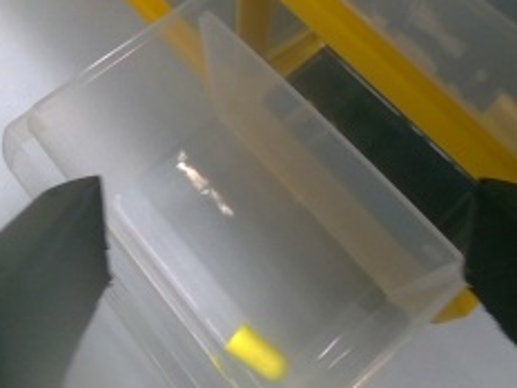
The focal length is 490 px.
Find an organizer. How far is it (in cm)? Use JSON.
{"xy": [286, 268], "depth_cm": 22.6}
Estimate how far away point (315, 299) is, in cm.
22.1
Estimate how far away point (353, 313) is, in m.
0.22
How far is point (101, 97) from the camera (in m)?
0.16
